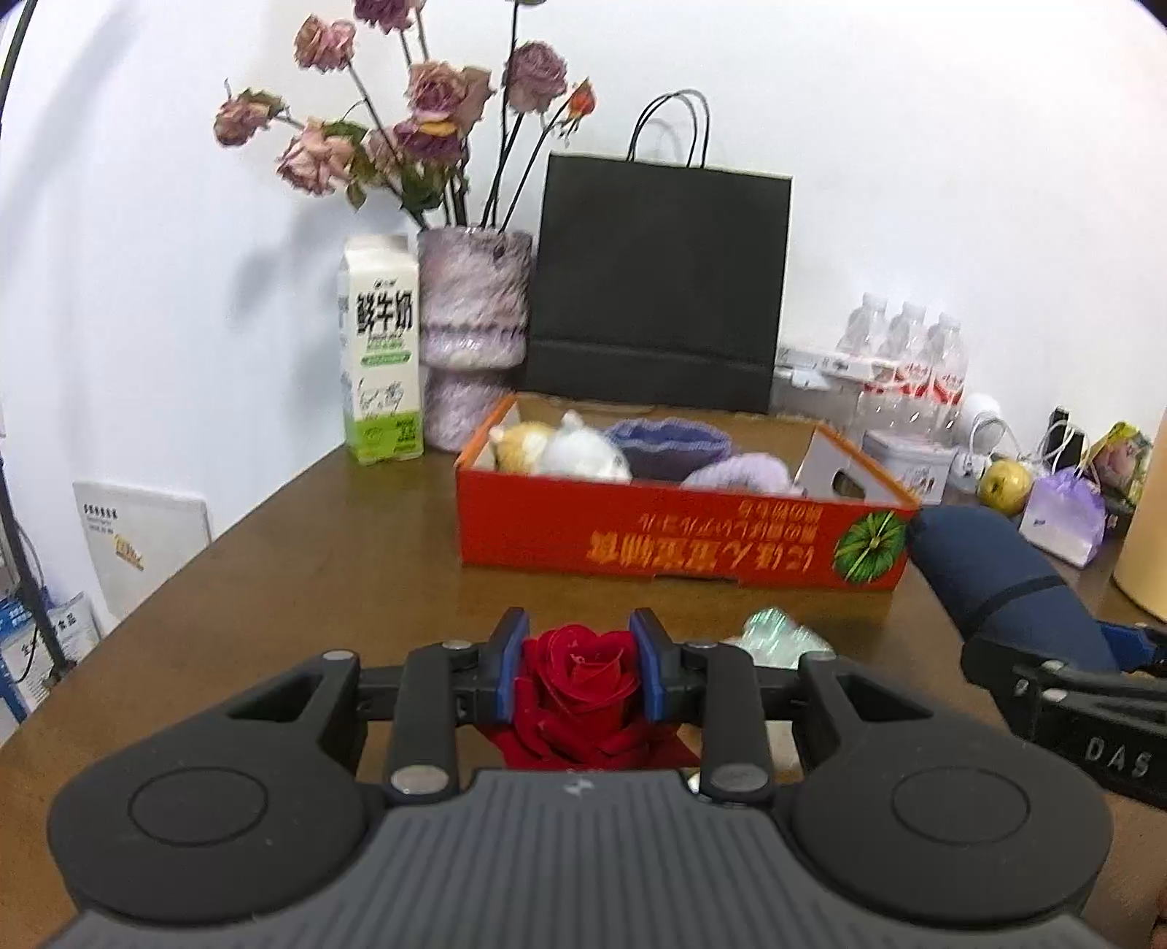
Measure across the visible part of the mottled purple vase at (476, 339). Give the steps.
Real size ≈ 11.0 cm
Edges: (421, 339), (525, 339)
Apparent size = 525 − 421 = 104 px
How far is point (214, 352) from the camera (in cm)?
67.3
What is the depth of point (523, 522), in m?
0.348
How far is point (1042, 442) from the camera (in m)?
0.636
